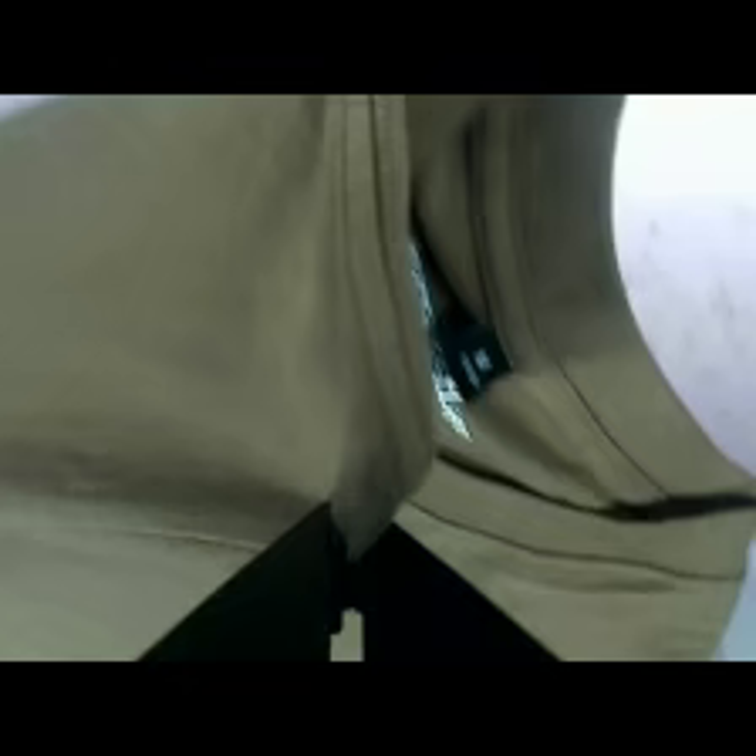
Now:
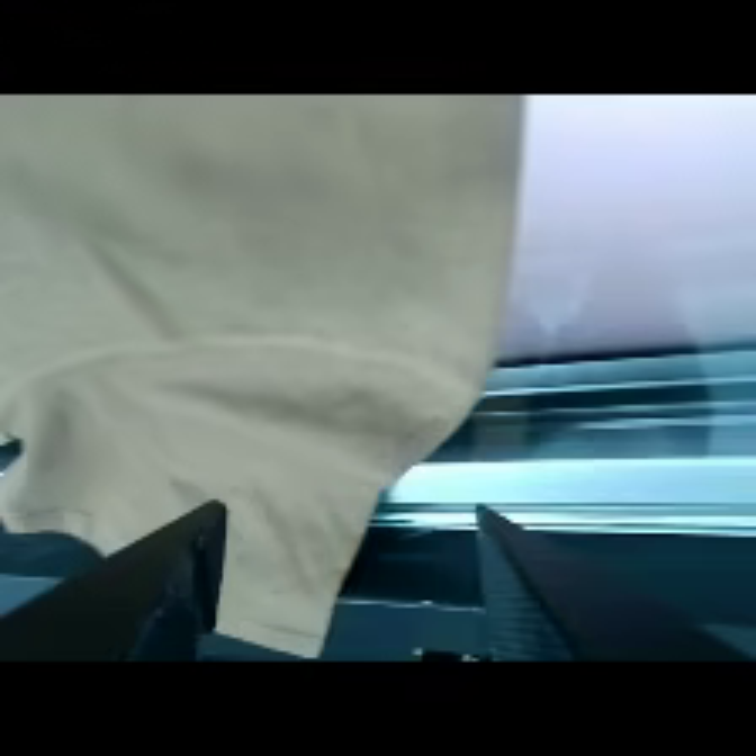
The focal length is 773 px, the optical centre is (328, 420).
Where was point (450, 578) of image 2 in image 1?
out of view
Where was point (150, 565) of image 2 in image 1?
on the gripper
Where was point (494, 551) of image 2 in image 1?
on the gripper
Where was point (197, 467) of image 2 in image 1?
out of view
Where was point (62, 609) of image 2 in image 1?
on the gripper
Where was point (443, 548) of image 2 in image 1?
out of view
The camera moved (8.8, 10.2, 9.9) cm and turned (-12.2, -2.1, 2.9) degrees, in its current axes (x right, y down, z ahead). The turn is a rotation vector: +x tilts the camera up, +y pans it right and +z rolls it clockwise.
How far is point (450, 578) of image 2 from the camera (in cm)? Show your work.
Same point in image 1: out of view, so can't triangulate
Depth by eye ≈ 31.8 cm
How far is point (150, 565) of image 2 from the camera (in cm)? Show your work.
Same point in image 1: it moves with the camera, so can't triangulate
Depth by eye ≈ 12.8 cm
